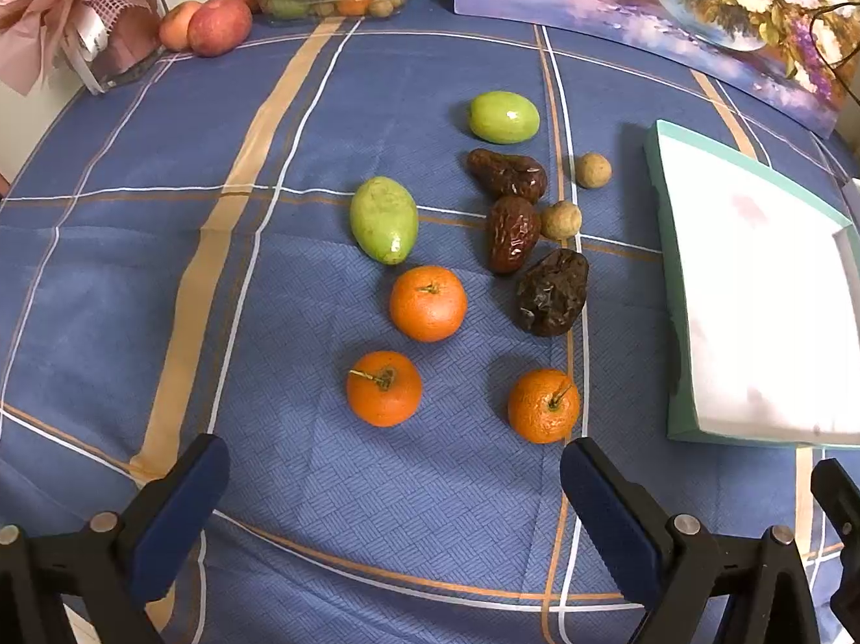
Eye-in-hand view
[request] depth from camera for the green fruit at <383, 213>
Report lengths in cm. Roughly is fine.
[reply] 20 centimetres
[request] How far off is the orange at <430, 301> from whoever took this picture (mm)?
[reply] 187 millimetres
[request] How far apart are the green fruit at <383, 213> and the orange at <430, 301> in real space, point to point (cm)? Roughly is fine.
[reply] 5 centimetres
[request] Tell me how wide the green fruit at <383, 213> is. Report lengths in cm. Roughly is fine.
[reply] 4 centimetres
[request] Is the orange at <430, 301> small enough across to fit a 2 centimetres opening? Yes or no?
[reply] no
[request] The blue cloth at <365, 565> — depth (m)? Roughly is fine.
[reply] 0.17 metres
